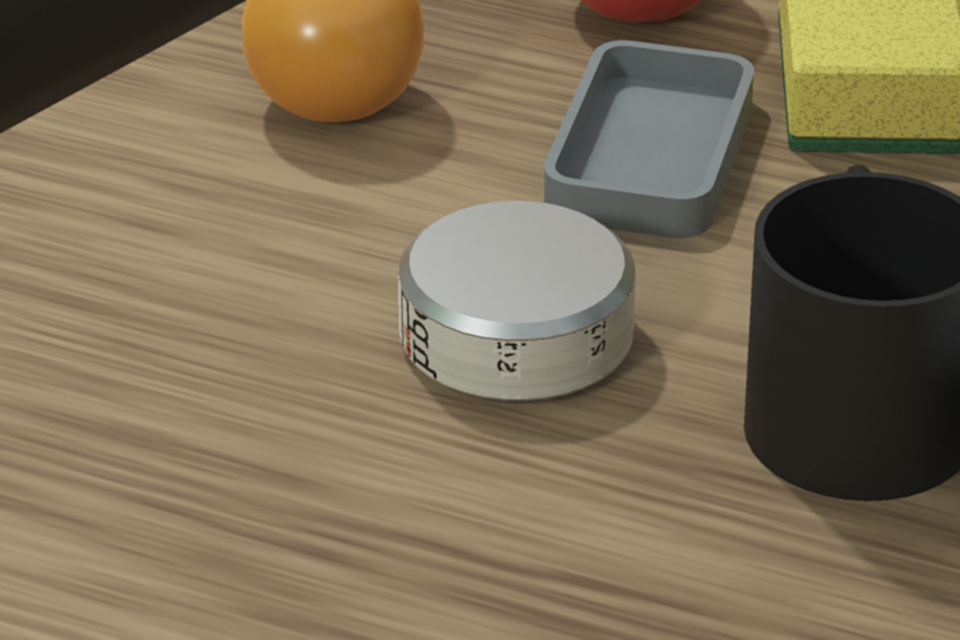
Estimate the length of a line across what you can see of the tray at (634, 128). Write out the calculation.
Real size ≈ 6.9 cm
Edge pixels: (570, 105), (732, 163)
Apparent size = sqrt((732 - 570)^2 + (163 - 105)^2) = 172 px
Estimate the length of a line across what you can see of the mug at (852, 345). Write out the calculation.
Real size ≈ 11.6 cm
Edge pixels: (852, 166), (852, 499)
Apparent size = 499 - 166 = 333 px
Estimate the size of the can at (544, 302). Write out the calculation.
Real size ≈ 8.3 cm
Edge pixels: (399, 302), (634, 302)
Apparent size = 634 - 399 = 235 px
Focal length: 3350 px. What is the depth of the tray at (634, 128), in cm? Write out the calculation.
Depth = focal length * real size / apparent size = 3350 * 6.9 / 172 = 134.4 cm
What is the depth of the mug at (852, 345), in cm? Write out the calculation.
Depth = focal length * real size / apparent size = 3350 * 11.6 / 333 = 116.7 cm
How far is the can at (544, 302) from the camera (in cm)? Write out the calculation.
Depth = focal length * real size / apparent size = 3350 * 8.3 / 235 = 118.3 cm
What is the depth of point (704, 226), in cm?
127.2
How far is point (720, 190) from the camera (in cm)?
128.9
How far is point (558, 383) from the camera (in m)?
1.18
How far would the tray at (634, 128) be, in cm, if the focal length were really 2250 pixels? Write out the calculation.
Depth = focal length * real size / apparent size = 2250 * 6.9 / 172 = 90.3 cm
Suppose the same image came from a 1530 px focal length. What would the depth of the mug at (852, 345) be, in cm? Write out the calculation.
Depth = focal length * real size / apparent size = 1530 * 11.6 / 333 = 53.3 cm
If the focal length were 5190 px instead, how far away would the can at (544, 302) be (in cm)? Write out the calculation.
Depth = focal length * real size / apparent size = 5190 * 8.3 / 235 = 183.3 cm
